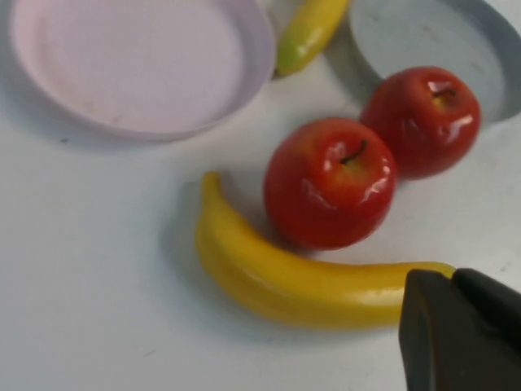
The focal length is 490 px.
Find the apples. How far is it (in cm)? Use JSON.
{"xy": [330, 183], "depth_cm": 27.0}
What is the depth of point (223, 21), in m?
0.408
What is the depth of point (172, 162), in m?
0.332
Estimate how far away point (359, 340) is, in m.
0.300
